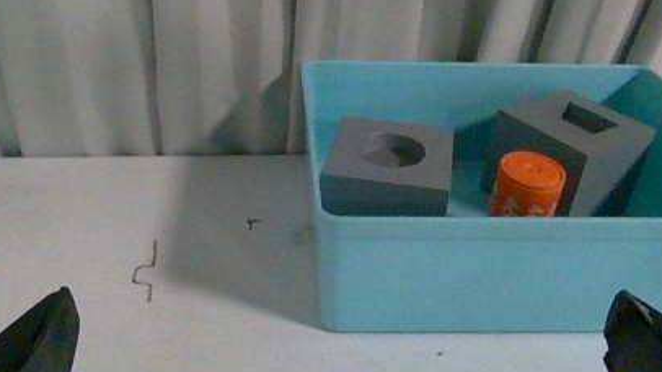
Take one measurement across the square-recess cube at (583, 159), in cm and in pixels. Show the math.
True span ≈ 12.3 cm
Edge pixels: (492, 127), (637, 179)
Span in the image = sqrt((637 - 492)^2 + (179 - 127)^2) = 154 px
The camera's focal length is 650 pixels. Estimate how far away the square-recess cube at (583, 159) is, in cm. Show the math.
Depth = focal length * true span / span in the image = 650 * 12.3 / 154 = 51.9 cm
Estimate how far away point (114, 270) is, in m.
0.50
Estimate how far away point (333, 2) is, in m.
0.54
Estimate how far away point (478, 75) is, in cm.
58.2
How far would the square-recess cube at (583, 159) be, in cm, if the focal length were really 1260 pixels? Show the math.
Depth = focal length * true span / span in the image = 1260 * 12.3 / 154 = 100.6 cm
